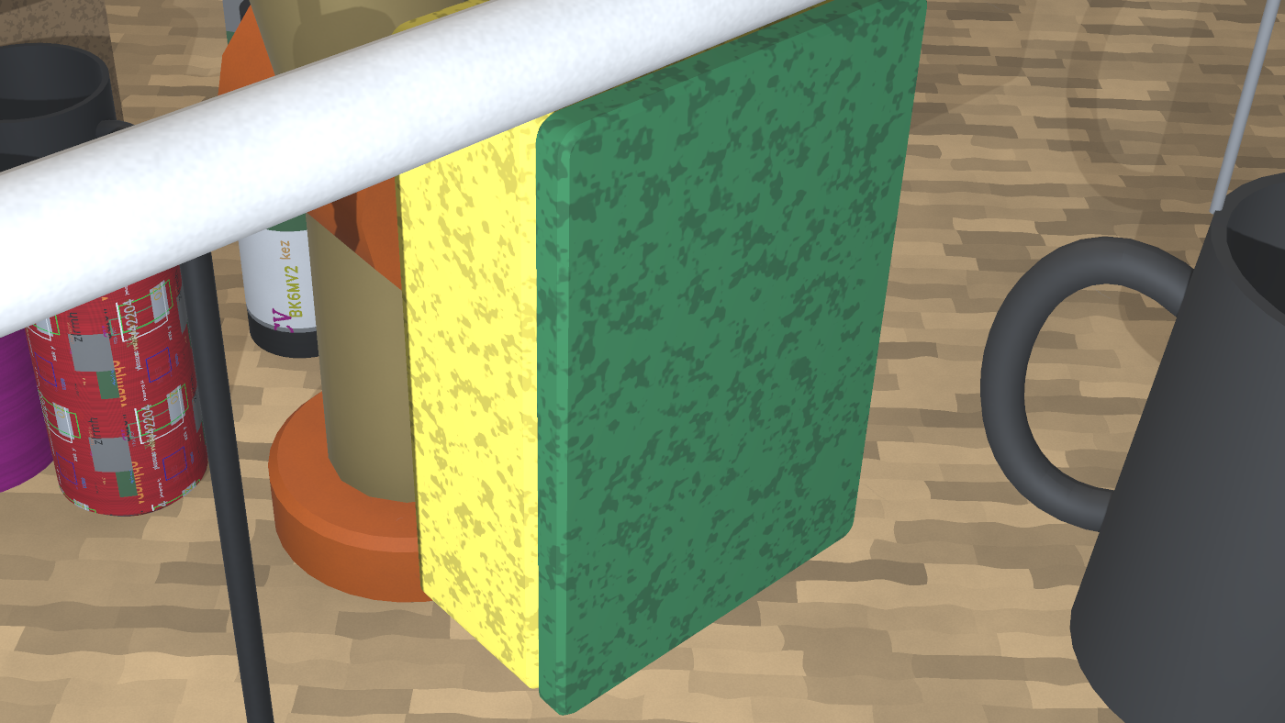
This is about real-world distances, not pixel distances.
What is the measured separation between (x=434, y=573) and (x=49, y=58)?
2.195 ft

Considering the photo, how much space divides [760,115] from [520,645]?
0.291 feet

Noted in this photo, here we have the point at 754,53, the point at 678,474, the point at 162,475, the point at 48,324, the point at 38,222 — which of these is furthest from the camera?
the point at 162,475

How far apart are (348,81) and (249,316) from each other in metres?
0.673

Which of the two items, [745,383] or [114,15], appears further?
[114,15]

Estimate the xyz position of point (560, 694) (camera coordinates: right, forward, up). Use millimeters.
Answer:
(-12, 255, -49)

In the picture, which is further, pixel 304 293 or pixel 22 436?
pixel 304 293

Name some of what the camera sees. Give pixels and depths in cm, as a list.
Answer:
- sponge [653,340]: 22.8 cm

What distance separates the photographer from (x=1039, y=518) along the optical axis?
0.746 meters

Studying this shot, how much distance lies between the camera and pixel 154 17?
1098mm

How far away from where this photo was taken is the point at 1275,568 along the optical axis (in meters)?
0.336

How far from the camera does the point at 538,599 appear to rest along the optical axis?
24.7cm

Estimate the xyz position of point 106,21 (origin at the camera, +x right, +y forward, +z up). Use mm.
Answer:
(-282, 909, 179)

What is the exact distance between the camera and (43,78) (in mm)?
865

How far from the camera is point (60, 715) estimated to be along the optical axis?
0.639 metres

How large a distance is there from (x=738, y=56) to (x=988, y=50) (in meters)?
0.928

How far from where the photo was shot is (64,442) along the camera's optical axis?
70.0 centimetres

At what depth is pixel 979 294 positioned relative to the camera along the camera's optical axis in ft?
2.895
